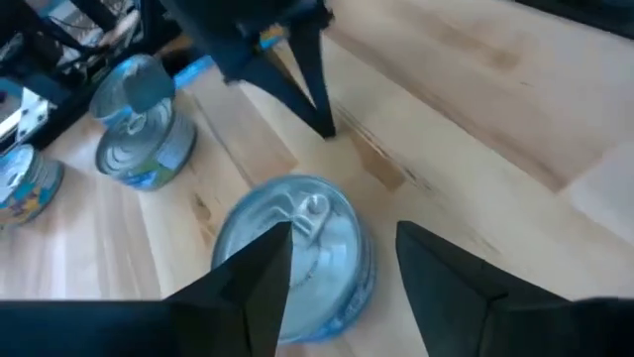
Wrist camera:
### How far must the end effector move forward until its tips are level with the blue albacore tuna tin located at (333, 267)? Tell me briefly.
About 2.9 centimetres.

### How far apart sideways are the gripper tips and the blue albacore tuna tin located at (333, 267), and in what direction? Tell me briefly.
Close to 0.4 centimetres left.

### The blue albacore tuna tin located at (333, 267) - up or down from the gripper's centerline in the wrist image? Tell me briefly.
Looks like down.

